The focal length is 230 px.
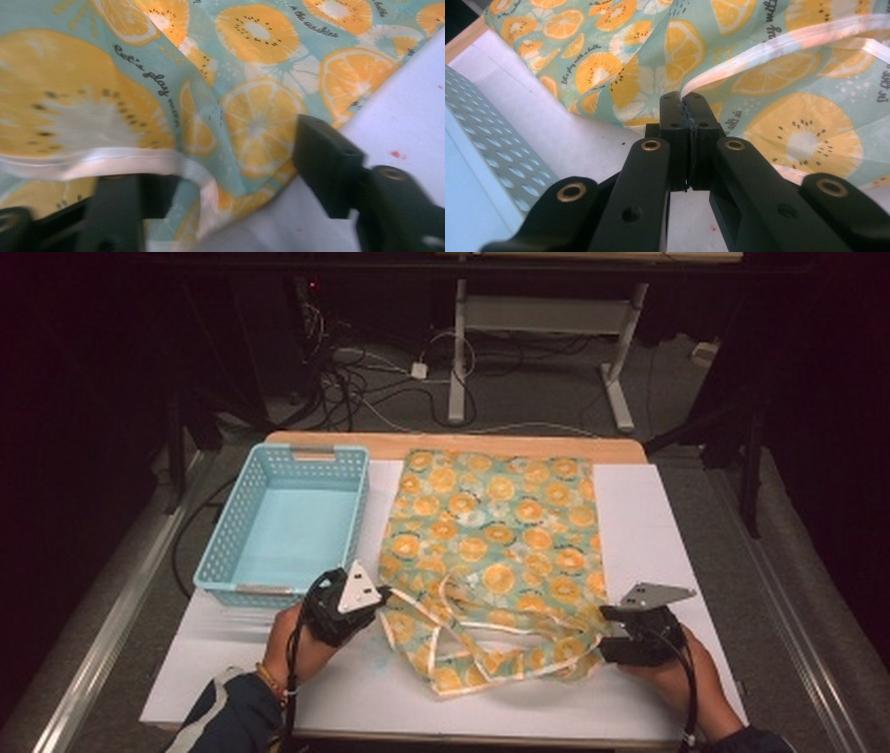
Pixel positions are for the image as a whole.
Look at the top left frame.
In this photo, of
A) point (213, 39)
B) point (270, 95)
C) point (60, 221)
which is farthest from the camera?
point (213, 39)

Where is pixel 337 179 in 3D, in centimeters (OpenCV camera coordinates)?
(3.6, 1.7, 7.0)

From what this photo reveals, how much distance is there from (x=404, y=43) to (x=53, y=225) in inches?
7.08

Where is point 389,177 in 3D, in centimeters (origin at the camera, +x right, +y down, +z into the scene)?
(4.7, 1.5, 6.4)

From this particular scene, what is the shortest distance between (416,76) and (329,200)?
109 mm

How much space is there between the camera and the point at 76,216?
6.5 cm

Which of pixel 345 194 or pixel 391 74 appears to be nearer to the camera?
pixel 345 194

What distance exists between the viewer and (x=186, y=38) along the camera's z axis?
0.422 feet

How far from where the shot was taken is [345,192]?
0.232 feet

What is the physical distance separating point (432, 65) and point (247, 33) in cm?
11.0

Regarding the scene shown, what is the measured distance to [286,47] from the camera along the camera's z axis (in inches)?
5.01

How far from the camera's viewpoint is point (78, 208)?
6.5 cm

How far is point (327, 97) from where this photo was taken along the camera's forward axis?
10.7cm

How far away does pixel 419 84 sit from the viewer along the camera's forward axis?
127 mm

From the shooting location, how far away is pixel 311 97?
0.352 ft

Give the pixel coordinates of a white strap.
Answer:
(130, 159)

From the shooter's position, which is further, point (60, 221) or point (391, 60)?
point (391, 60)

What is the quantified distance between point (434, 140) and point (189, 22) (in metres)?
0.145
